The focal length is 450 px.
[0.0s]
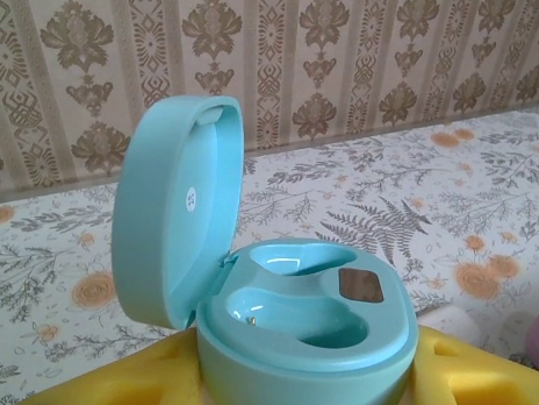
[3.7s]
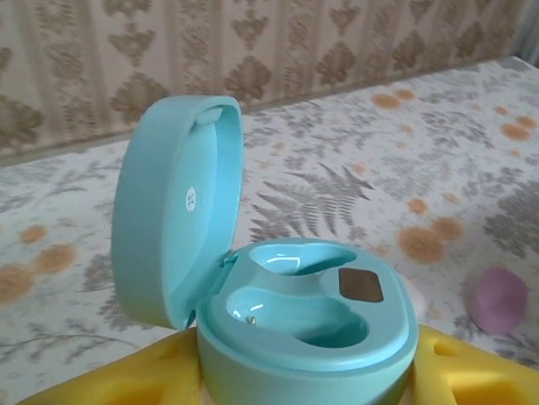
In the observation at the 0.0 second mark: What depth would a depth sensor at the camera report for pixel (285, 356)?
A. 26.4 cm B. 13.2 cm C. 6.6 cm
C

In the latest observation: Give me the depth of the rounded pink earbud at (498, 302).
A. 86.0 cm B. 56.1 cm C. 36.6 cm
C

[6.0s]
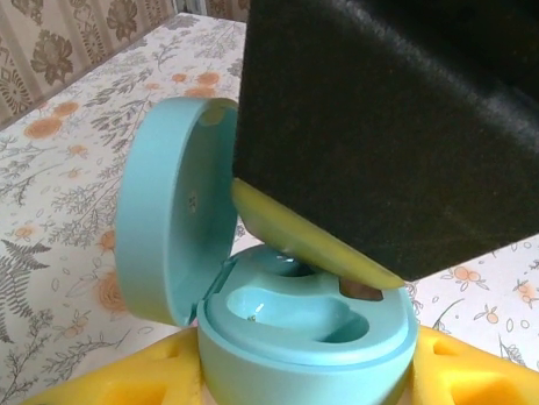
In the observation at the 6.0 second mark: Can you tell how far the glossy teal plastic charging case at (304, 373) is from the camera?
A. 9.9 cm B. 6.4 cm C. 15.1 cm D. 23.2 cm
B

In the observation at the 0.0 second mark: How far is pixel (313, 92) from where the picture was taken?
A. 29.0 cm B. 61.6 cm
B

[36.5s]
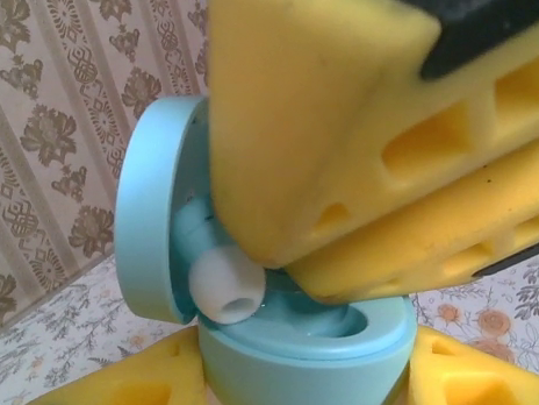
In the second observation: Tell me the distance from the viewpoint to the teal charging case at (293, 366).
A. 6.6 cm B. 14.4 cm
A

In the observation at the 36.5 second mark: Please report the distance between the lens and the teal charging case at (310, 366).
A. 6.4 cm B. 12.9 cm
A

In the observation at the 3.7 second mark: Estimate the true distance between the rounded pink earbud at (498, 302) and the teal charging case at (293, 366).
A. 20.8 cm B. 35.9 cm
B

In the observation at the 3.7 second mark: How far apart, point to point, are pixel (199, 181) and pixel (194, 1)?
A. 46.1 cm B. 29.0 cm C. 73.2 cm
A

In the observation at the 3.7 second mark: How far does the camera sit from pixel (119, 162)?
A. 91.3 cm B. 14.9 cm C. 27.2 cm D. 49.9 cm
D

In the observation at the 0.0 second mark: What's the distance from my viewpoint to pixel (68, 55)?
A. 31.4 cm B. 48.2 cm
B

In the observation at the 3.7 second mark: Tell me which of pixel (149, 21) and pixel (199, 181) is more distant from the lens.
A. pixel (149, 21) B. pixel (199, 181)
A

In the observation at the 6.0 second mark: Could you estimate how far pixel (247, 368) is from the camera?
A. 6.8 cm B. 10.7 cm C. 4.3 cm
A

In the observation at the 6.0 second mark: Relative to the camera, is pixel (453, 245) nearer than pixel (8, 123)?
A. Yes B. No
A

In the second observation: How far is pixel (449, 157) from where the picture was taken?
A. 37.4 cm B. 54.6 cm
B

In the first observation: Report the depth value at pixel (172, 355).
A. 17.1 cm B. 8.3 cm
B

